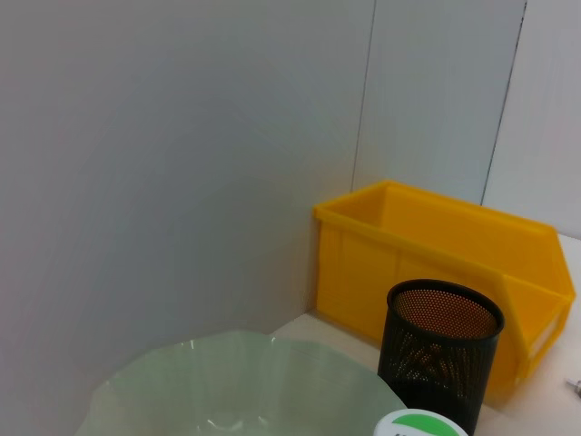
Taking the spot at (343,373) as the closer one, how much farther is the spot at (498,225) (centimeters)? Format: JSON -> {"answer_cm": 13.8}
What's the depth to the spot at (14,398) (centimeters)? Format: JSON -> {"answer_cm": 33.4}
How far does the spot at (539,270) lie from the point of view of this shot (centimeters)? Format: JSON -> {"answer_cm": 53.7}
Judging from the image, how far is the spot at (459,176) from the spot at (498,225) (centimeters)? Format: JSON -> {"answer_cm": 26.3}
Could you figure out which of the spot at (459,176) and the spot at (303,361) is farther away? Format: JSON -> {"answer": "spot at (459,176)"}
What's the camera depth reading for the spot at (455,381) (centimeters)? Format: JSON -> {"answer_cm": 38.6}
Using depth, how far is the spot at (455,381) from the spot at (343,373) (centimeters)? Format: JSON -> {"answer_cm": 7.9}
